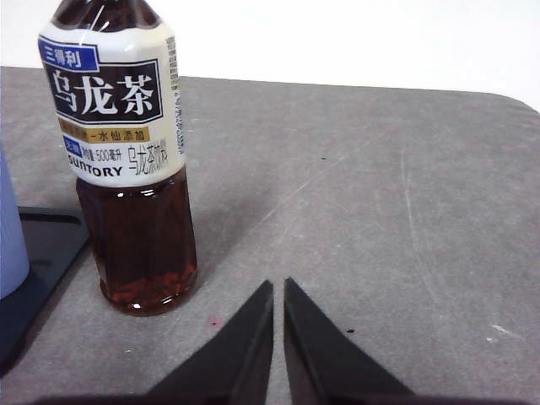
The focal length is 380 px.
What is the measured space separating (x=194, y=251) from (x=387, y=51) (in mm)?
537

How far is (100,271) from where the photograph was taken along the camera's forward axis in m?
0.245

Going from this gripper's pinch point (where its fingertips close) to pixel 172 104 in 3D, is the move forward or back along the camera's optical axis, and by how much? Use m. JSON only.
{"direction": "forward", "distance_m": 0.069}

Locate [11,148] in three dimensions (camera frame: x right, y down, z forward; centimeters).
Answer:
(-28.8, -5.7, 41.4)

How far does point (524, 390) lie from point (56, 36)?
306mm

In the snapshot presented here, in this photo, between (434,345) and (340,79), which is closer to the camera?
(434,345)

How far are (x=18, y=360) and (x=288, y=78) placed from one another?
0.582 m

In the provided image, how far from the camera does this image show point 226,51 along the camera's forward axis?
65.8 cm

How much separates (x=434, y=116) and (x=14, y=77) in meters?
0.650

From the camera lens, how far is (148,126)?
18.5cm

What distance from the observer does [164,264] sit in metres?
0.239

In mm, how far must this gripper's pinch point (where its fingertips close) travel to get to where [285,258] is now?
183

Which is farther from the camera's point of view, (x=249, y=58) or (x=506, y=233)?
(x=249, y=58)

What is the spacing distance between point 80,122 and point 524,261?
1.117 ft

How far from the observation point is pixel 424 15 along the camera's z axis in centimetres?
61.1

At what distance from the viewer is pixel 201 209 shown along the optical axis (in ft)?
1.157

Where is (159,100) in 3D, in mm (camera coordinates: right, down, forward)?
(-57, -48, 183)

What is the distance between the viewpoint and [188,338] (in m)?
0.241

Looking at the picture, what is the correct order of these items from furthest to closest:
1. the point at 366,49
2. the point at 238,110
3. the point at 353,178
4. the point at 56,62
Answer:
the point at 366,49 → the point at 238,110 → the point at 353,178 → the point at 56,62

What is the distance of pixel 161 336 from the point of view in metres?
0.241

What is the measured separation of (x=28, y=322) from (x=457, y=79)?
0.701 metres

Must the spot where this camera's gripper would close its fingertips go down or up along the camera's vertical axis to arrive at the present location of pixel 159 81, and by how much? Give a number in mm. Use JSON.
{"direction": "up", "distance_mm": 86}

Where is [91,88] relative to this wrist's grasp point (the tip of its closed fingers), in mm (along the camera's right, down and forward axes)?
(-82, -79, 45)

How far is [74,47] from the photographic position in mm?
159

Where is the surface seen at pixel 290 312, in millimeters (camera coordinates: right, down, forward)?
(4, 29, 98)

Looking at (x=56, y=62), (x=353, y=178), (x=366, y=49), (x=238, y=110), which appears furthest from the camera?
(x=366, y=49)

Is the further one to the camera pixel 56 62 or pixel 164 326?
pixel 164 326
